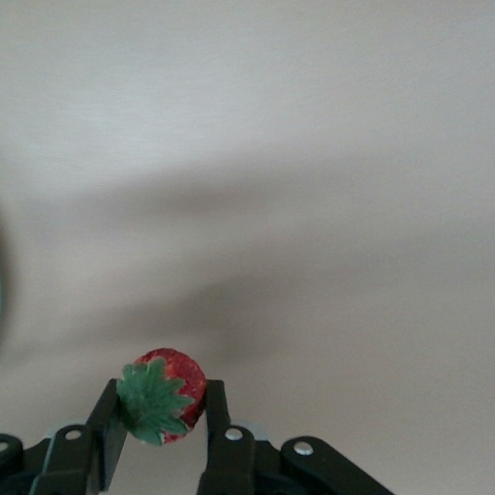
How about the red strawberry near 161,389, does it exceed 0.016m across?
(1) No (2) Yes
(2) Yes
